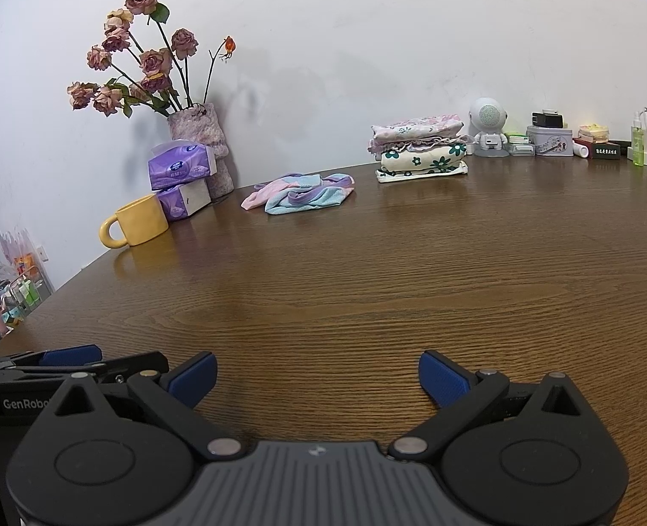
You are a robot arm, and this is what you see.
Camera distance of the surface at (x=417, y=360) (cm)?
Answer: 16.4 centimeters
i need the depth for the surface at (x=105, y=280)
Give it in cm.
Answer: 41.8 centimeters
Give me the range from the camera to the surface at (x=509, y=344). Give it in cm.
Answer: 15.4 centimeters
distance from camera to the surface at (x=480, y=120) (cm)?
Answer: 57.8 centimeters
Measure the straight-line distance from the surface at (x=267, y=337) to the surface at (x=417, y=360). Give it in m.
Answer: 0.102 meters
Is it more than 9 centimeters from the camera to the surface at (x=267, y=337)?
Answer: Yes
